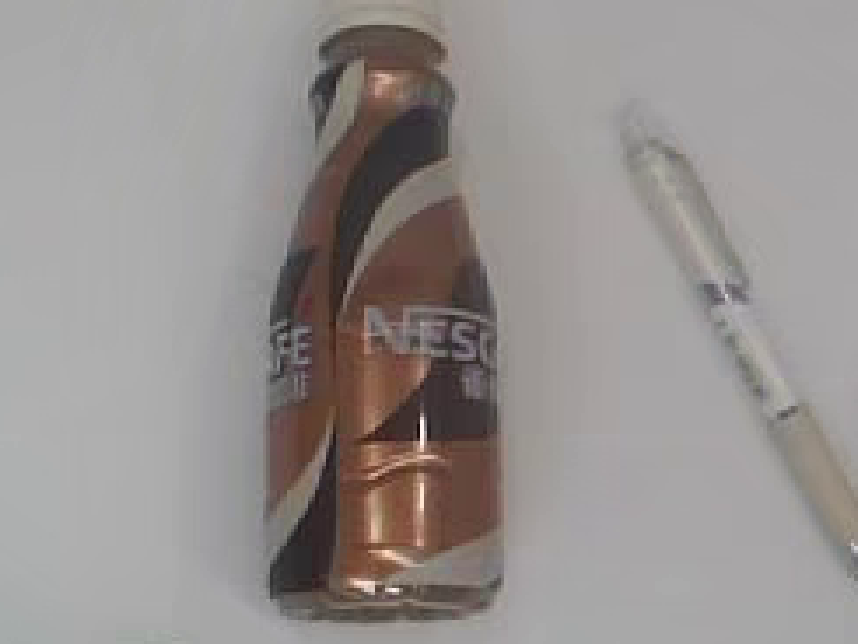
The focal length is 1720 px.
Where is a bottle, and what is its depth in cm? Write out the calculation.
Position in the image: (386, 334)
Opposite edges: (278, 294), (488, 294)
Apparent size = 488 − 278 = 210 px
Physical size ≈ 5.1 cm
Depth = focal length × physical size ÷ apparent size = 1720 × 5.1 ÷ 210 = 41.8 cm
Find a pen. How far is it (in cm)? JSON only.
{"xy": [667, 183], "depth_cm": 47.2}
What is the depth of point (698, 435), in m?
0.469
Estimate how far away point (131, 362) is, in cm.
44.7
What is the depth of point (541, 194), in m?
0.476
